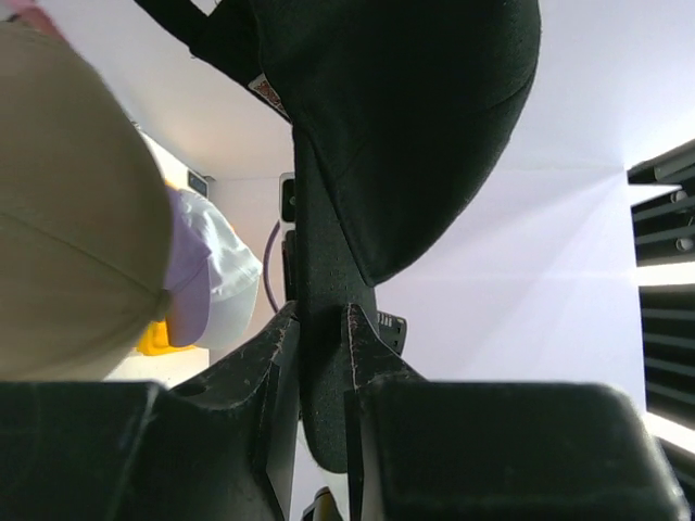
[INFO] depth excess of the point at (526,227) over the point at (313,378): 83.1 cm
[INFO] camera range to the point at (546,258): 94.8 cm
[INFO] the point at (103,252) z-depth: 16.5 cm
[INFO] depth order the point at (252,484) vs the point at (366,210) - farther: the point at (366,210)
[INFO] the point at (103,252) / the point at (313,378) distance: 10.0 cm
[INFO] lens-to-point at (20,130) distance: 14.5 cm
